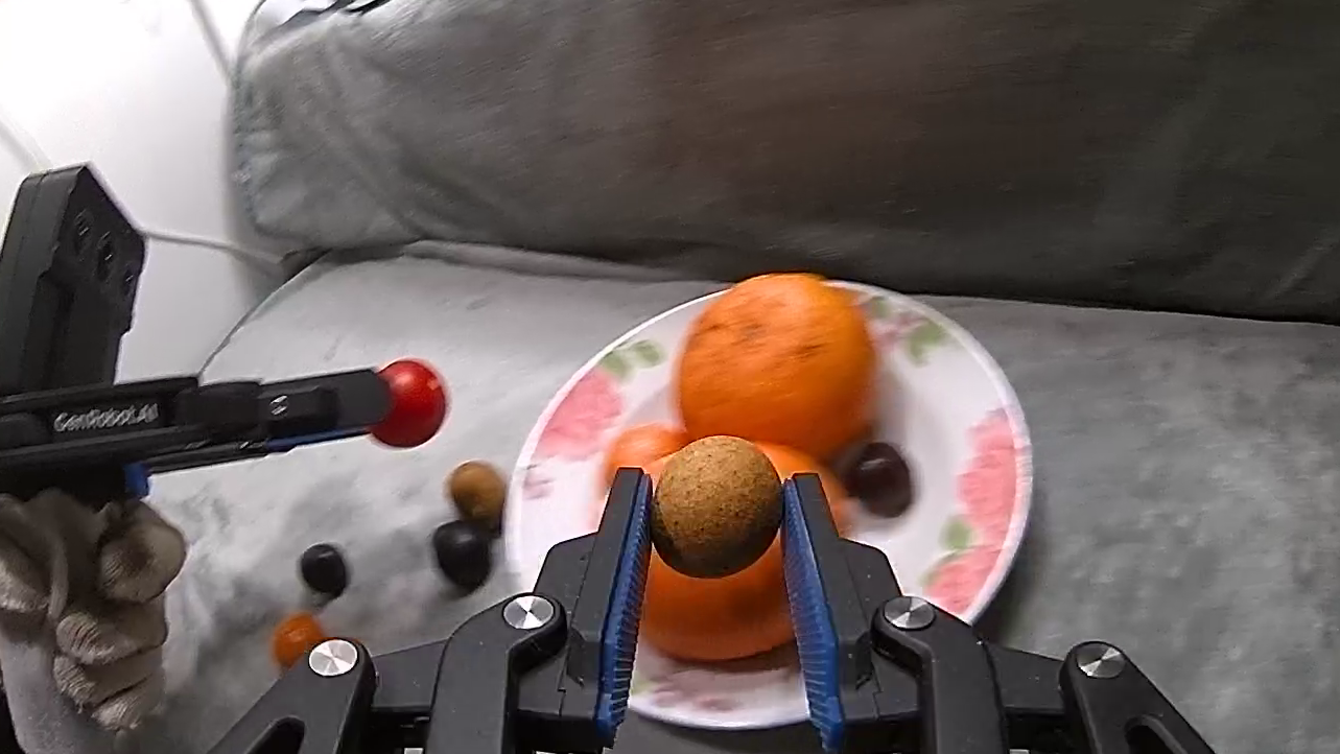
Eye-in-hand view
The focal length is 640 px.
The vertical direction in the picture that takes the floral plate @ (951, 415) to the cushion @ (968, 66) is up.
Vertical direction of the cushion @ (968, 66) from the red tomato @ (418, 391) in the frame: up
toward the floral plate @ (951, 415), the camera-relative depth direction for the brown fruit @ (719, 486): farther
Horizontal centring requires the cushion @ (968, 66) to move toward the left.
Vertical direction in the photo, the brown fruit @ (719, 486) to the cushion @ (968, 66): up.
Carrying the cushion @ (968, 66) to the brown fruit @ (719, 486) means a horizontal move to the left in the frame.
